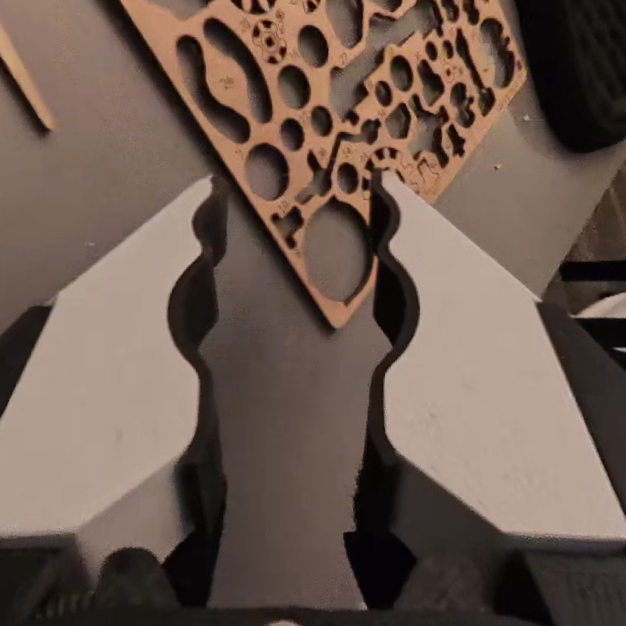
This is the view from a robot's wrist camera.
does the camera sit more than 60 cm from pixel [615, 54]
no

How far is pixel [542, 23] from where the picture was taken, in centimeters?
26.7 cm

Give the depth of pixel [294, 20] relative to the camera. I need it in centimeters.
17.3 cm

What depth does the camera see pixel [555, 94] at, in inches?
11.0 in

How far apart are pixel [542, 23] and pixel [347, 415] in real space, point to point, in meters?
0.202 m

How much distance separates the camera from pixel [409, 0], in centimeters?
20.9 cm

